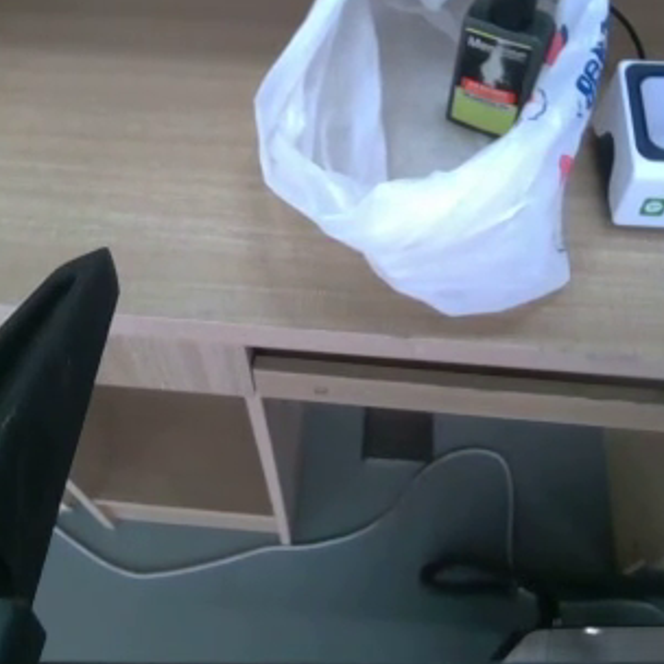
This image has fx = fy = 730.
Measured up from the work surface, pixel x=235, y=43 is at 0.000 m.
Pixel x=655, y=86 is 0.064 m above the work surface.
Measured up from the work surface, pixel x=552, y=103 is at 0.105 m.
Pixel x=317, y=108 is 0.038 m above the work surface.
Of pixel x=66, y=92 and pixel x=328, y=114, pixel x=328, y=114 is higher.
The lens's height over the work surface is 0.414 m.
